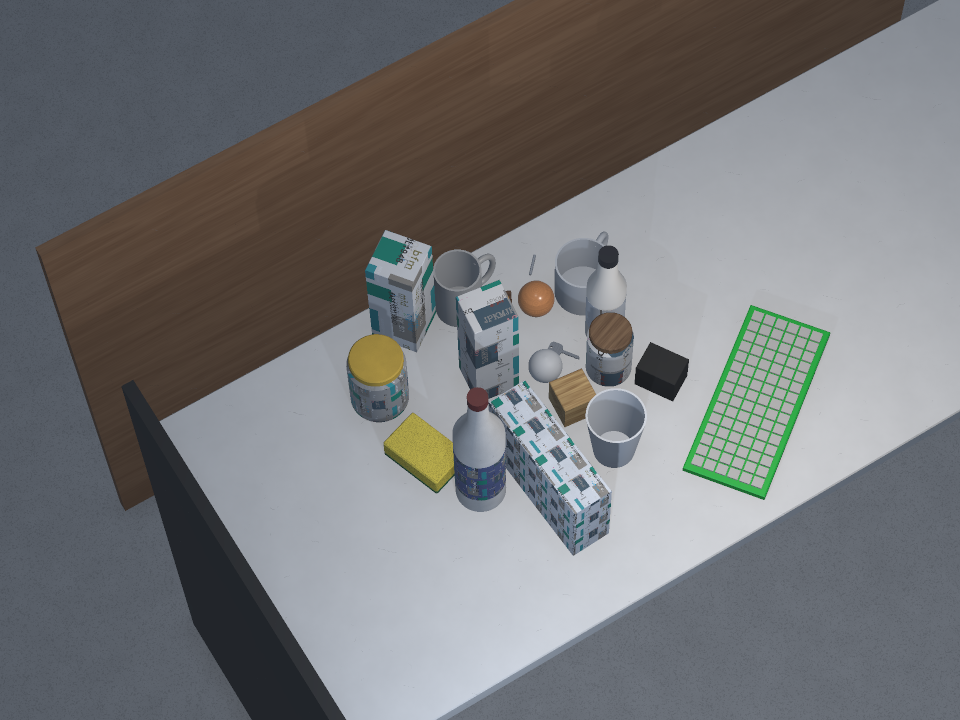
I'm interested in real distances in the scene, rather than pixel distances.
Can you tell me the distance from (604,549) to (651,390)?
27.2 centimetres

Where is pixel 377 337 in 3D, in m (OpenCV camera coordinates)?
(-0.152, -0.033, 3.794)

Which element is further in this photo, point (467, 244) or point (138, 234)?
point (467, 244)

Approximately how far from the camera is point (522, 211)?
461.4cm

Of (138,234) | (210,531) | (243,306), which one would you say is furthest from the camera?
(243,306)

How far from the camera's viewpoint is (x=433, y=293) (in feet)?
12.78

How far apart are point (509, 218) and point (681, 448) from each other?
892 millimetres

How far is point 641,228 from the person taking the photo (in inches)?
158.50

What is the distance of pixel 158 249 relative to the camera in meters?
4.03

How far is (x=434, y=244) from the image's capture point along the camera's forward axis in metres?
4.53

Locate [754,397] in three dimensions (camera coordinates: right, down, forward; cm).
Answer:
(41.5, 5.7, 386.3)

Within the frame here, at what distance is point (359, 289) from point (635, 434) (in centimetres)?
85.2

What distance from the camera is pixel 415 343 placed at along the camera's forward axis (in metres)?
3.90

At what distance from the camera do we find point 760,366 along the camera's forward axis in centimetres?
388.8

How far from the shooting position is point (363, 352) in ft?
12.41

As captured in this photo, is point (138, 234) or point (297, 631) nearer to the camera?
point (297, 631)

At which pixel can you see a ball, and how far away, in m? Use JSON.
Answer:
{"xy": [536, 298], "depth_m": 3.908}

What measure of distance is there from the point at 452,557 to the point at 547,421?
0.830ft
